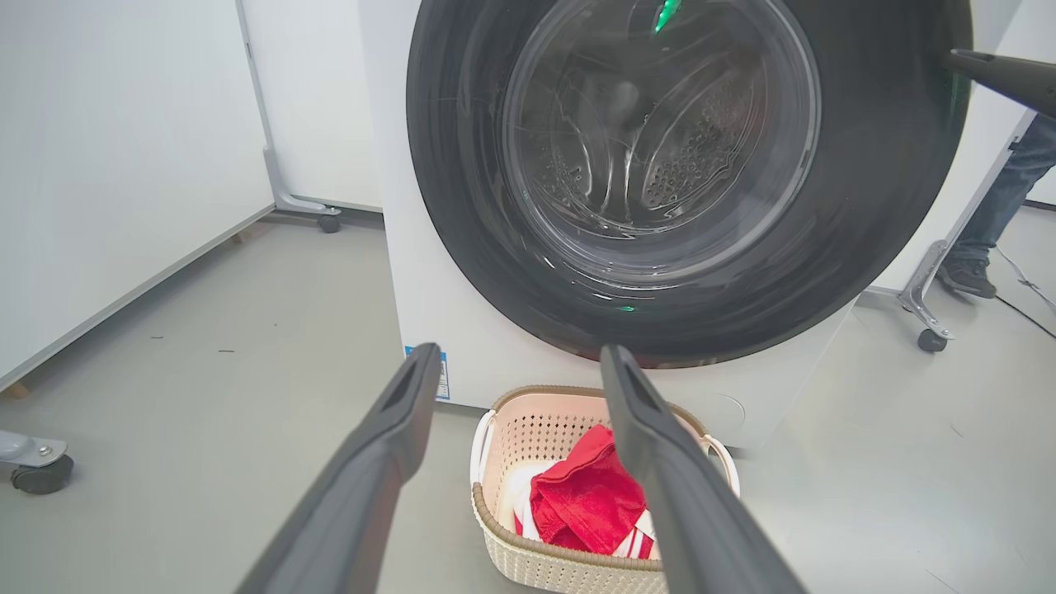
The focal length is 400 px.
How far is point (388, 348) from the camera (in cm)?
80.5
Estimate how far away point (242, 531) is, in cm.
49.7
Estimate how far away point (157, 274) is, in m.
0.812
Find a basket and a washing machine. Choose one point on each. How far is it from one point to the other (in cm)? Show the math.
Basket: at (540, 417), depth ≈ 56.7 cm
Washing machine: at (662, 162), depth ≈ 43.9 cm
Offset across the image ≈ 33.8 cm
Depth offset = 56.7 - 43.9 = 12.8 cm
Total distance = sqrt(offset across the image^2 + depth offset^2) = sqrt(33.8^2 + 12.8^2) = 36.1 cm
